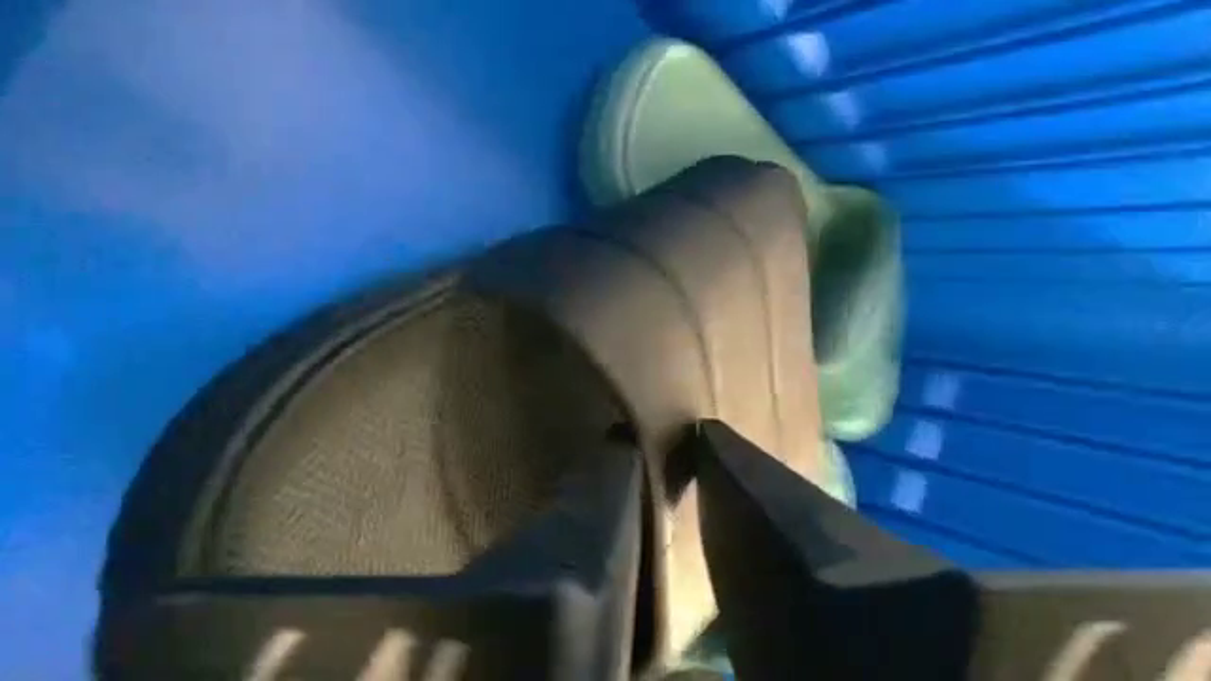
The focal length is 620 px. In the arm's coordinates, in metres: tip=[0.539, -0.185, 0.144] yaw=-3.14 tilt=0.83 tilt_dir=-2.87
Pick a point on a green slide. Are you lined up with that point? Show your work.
Green slide: pixel (661, 95)
Where the gripper would land if it went straight down: (667, 444)
Offset right in the picture ≈ 0.105 m
Offset up in the picture ≈ 0.091 m
Picture right, in the arm's axes = (cos(yaw), sin(yaw)) = (cos(-3.14), sin(-3.14)) = (-1.000, -0.002)
Picture up, in the arm's axes = (-sin(yaw), cos(yaw)) = (0.002, -1.000)
Move = offset right × picture right + offset up × picture up = 0.105 × (-1.000, -0.002) + 0.091 × (0.002, -1.000) = (-0.105, -0.091) m
Goal = tip + move = (0.539, -0.185) + (-0.105, -0.091) = (0.434, -0.276) m
Distance to move = √((-0.105)² + (-0.091)²) = 0.139 m
Lined up (within 0.02 m)? 0.139 ≥ 0.02, so no
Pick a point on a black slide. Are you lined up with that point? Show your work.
Black slide: pixel (379, 417)
Where the gripper would land if it went straight down: (667, 444)
Offset right in the picture ≈ -0.015 m
Offset up in the picture ≈ -0.008 m, after correcting for the viewing angle (in raw pixels, the point is above the landing spot)
Picture right, in the arm's axes = (cos(yaw), sin(yaw)) = (cos(-3.14), sin(-3.14)) = (-1.000, -0.002)
Picture up, in the arm's axes = (-sin(yaw), cos(yaw)) = (0.002, -1.000)
Move = offset right × picture right + offset up × picture up = -0.015 × (-1.000, -0.002) + (-0.008) × (0.002, -1.000) = (0.015, 0.008) m
Goal = tip + move = (0.539, -0.185) + (0.015, 0.008) = (0.554, -0.177) m
Distance to move = √(0.015² + 0.008²) = 0.017 m
Lined up (within 0.02 m)? 0.017 < 0.02, so yes
